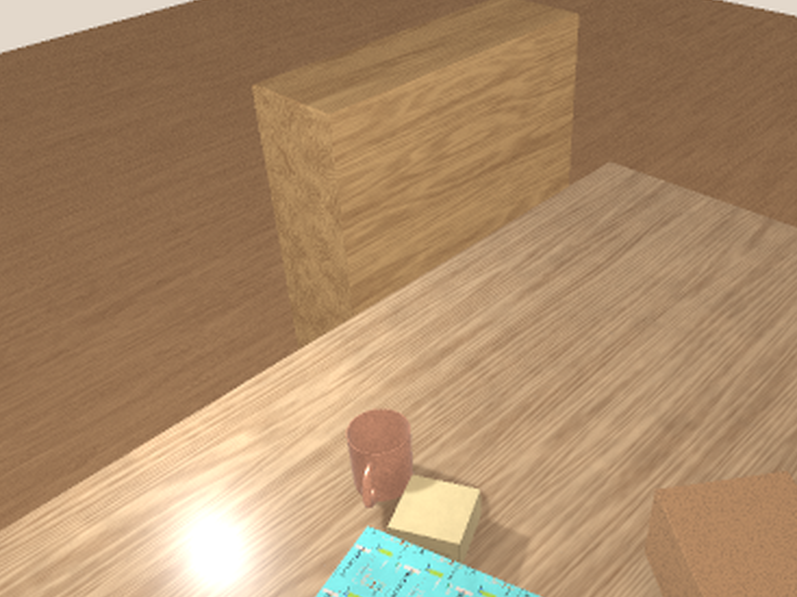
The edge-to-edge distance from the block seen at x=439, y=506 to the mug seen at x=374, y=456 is 1.5 cm.
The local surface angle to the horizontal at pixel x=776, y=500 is 0°.
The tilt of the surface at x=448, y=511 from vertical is 90°.
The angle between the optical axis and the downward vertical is 55°.
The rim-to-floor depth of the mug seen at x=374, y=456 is 6.9 cm.
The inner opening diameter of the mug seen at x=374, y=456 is 7.0 cm.
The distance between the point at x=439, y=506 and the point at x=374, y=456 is 8.9 cm.
